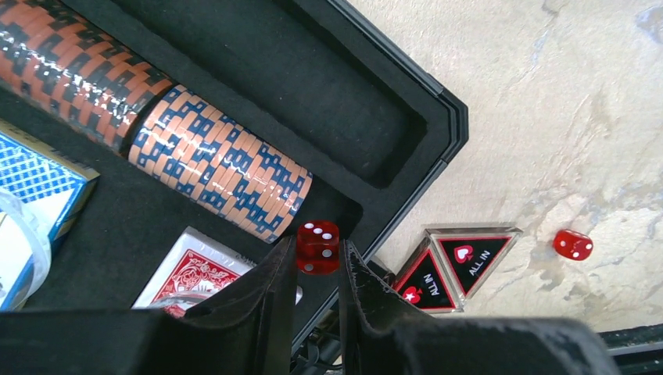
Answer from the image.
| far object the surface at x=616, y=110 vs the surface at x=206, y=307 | the surface at x=616, y=110 |
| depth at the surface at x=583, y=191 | 24.6 centimeters |
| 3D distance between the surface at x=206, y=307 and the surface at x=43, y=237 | 11.7 centimeters |
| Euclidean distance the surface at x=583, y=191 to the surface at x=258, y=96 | 24.0 centimeters |
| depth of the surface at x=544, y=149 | 23.1 centimeters |
